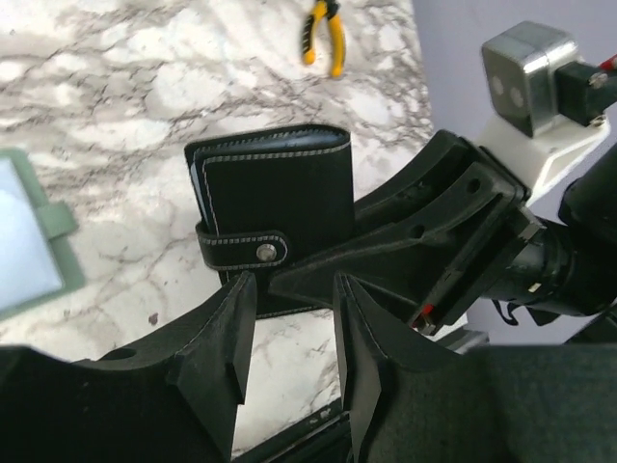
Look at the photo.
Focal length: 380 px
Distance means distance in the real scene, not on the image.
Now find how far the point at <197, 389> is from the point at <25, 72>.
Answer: 29.5 centimetres.
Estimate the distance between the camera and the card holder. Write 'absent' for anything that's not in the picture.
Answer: 16.9 centimetres.
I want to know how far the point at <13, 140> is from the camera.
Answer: 25.6 centimetres.
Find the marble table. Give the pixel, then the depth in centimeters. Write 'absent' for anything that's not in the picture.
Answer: <116, 95>, 30.0 centimetres
